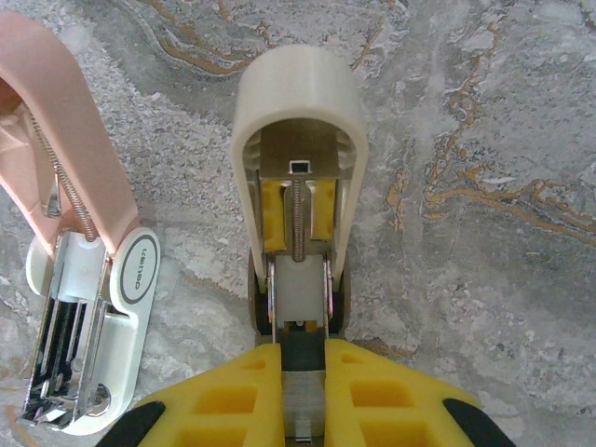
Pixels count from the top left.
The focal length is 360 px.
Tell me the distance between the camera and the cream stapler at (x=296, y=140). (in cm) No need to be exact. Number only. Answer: 7
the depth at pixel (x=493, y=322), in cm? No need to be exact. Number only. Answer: 12
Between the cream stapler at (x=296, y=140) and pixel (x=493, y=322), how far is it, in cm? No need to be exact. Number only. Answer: 9
